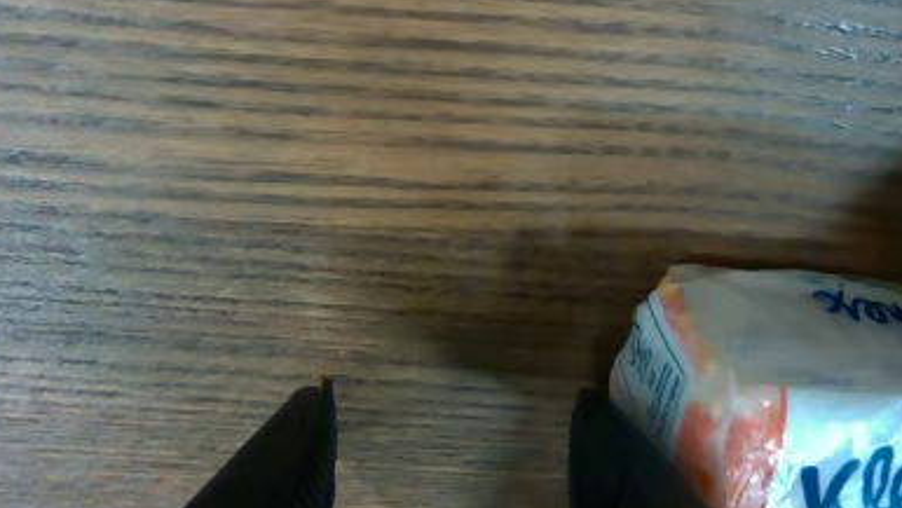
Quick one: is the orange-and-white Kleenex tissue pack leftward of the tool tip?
No.
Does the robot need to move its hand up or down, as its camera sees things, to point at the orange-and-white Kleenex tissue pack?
Up.
